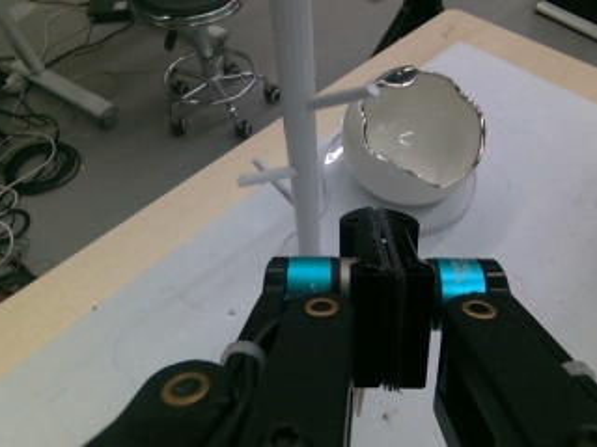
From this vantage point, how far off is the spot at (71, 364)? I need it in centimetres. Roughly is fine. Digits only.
35
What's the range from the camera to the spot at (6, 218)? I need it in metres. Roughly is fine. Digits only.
1.28
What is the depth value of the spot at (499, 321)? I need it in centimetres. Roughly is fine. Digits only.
7
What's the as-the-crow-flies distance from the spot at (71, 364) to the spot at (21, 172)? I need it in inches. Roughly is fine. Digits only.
50
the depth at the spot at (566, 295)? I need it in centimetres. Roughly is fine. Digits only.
35
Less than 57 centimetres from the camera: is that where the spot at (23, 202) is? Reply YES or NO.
NO
